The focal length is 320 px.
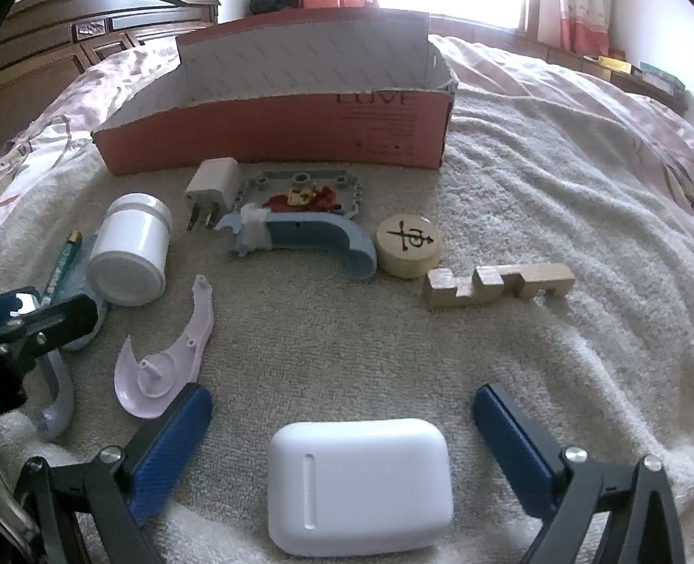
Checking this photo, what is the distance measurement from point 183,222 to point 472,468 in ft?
0.624

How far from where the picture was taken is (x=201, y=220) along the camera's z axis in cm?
16.5

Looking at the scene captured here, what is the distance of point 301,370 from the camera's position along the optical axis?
11.4cm

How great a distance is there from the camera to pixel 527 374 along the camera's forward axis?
108 mm

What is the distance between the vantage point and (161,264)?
126 millimetres

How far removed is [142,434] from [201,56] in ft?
1.227

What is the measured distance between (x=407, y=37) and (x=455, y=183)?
0.612ft

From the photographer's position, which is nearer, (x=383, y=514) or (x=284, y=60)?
(x=383, y=514)

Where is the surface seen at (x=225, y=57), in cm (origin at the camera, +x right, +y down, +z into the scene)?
(-13.2, -25.1, 27.1)

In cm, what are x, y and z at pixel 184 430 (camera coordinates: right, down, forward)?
(-5.2, 4.7, 8.4)

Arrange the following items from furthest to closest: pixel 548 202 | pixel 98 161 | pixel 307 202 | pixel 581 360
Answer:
pixel 98 161, pixel 548 202, pixel 307 202, pixel 581 360

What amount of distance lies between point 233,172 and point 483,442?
0.176 m

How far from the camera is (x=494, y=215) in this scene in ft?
0.542

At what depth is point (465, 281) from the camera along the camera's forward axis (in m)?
0.129

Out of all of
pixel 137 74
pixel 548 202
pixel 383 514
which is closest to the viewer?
pixel 383 514

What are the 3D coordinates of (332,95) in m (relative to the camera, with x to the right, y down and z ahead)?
(-0.008, -0.106, 0.159)

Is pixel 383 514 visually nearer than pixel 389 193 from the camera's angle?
Yes

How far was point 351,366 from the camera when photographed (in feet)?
0.376

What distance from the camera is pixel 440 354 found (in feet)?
0.380

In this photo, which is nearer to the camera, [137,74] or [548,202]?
[548,202]

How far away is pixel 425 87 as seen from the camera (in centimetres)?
27.8

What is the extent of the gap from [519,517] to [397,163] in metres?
0.196

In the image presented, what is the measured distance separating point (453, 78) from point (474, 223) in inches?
3.98
